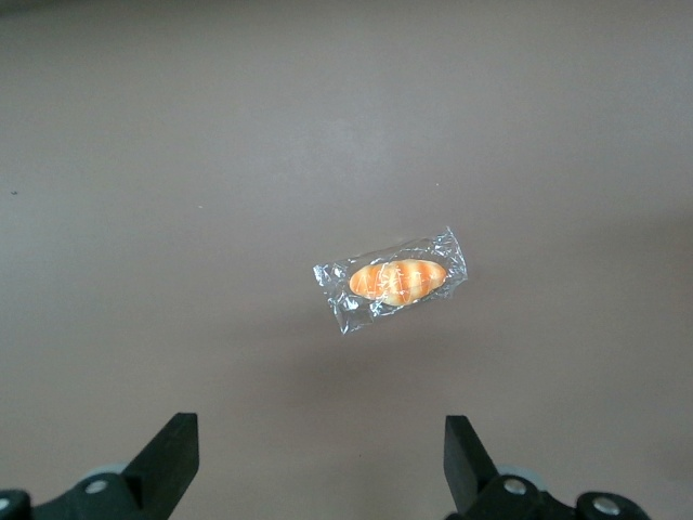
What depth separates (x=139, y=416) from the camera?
2.076 feet

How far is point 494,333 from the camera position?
23.88 inches

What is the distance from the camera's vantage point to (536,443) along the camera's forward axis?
0.627m

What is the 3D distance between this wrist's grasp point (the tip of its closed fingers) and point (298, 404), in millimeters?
488

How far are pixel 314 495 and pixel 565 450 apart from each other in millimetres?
388

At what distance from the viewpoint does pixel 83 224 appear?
590 mm

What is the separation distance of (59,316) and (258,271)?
30.3 cm

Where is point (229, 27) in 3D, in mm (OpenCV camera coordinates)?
(-159, -314, 551)

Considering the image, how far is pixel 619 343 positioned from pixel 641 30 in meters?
0.425

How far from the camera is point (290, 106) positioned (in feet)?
1.852

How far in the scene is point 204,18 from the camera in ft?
1.801

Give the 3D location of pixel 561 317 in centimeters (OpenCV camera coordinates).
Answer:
(30.6, 7.5, 60.3)

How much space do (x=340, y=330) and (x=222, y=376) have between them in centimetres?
18.9

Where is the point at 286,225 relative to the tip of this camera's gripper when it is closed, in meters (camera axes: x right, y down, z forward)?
(-0.076, -0.108, 0.425)

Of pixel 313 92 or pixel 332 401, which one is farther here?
pixel 332 401

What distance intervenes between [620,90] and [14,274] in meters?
0.882

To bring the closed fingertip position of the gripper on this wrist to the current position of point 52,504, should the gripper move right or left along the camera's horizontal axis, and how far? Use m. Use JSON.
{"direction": "left", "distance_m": 0.061}

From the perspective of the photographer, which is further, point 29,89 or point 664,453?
point 664,453

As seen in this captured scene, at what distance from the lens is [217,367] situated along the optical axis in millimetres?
619

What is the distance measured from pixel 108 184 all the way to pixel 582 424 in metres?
0.768

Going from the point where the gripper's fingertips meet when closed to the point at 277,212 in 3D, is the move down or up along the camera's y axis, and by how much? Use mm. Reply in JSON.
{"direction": "up", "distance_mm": 126}

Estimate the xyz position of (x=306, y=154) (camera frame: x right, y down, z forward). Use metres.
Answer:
(-0.058, -0.152, 0.574)

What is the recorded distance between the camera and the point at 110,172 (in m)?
0.579

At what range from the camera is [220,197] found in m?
0.583
